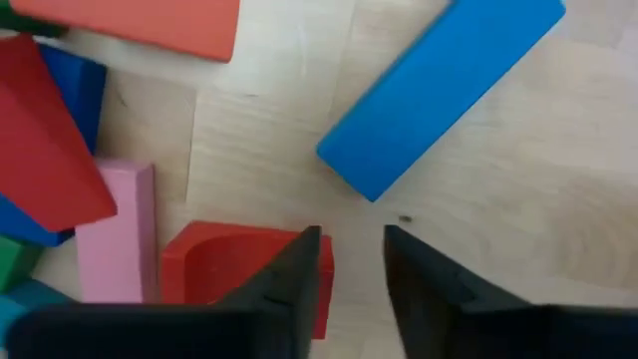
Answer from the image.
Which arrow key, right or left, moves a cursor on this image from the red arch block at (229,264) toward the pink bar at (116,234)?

Left.

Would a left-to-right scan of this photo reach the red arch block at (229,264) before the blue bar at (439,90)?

Yes.

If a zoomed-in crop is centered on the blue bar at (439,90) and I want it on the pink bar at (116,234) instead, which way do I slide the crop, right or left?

Left.

